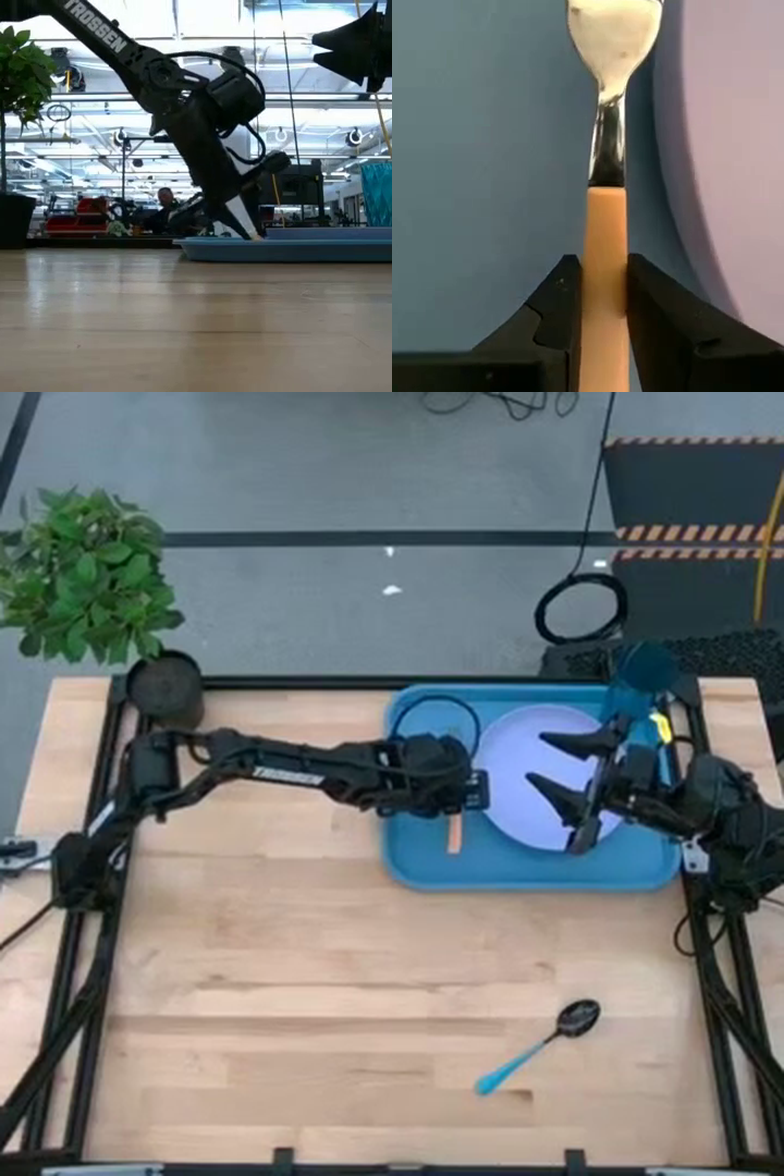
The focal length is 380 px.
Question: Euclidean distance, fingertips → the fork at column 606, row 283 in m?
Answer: Approx. 0.015 m.

